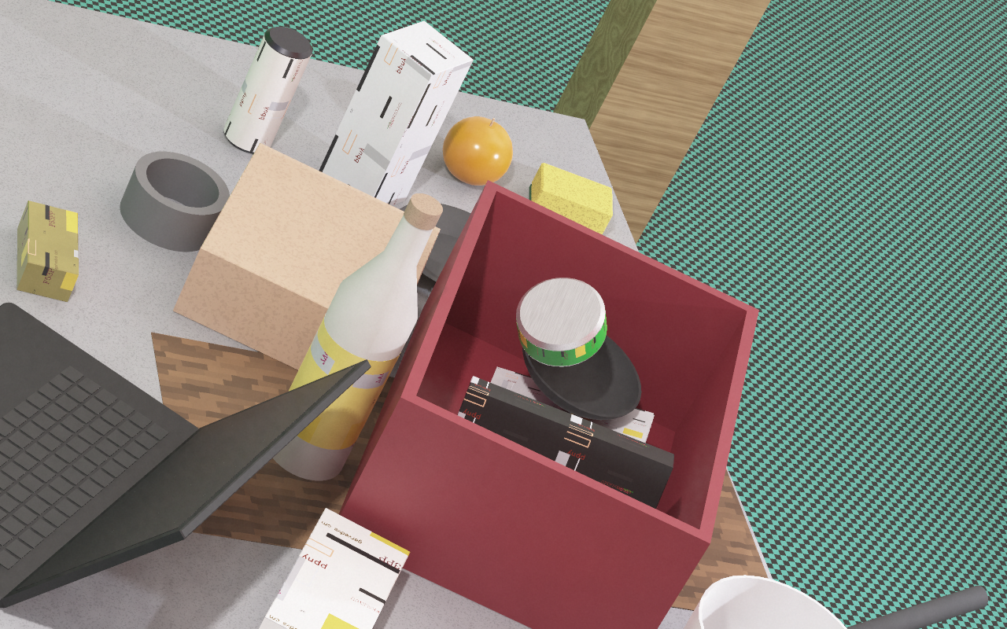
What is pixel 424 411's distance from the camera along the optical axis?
94.30 inches

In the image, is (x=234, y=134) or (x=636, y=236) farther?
(x=636, y=236)

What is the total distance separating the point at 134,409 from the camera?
8.165ft

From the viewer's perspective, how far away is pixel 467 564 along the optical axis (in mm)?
2473

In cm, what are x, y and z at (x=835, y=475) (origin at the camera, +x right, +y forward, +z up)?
(48.7, 404.3, -23.6)

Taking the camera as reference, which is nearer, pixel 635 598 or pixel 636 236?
pixel 635 598

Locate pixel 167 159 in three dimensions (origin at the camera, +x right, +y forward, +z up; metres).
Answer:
(-0.335, 2.754, 0.155)

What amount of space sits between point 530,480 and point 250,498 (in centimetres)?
26.0

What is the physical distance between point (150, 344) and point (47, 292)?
10.8 centimetres

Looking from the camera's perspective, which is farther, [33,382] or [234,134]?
[234,134]

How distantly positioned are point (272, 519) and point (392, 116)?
1.793ft

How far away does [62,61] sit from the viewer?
2900mm

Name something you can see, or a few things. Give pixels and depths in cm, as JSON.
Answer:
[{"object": "sponge", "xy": [573, 196], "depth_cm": 303.6}]

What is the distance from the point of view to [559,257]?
2.744 m

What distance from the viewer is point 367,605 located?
7.784 feet

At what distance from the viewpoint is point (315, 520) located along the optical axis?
249.0 centimetres

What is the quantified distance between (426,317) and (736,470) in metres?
1.399

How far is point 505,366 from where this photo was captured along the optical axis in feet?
9.163
